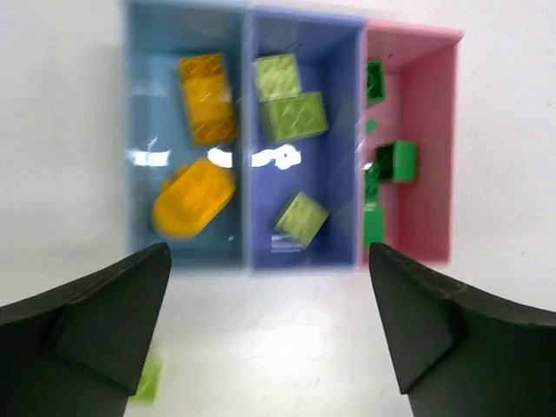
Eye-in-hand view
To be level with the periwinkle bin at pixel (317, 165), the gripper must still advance 14 centimeters.
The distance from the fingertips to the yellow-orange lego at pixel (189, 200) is 10 centimeters.
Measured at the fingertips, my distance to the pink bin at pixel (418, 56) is 22 centimeters.
